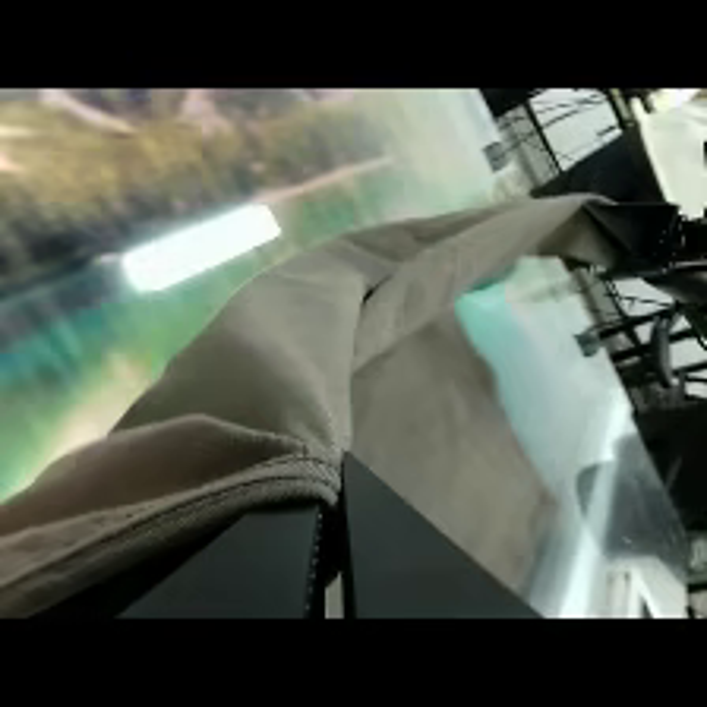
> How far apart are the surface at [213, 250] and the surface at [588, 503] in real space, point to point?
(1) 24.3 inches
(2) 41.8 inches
1
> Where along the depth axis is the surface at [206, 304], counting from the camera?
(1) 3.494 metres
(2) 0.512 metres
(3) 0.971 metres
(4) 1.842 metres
2
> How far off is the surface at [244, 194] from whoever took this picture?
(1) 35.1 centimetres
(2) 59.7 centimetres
2
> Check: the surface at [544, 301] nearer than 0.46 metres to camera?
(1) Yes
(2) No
2
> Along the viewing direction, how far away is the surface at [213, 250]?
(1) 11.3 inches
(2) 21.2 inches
2
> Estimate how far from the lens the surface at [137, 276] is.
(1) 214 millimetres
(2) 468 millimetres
2
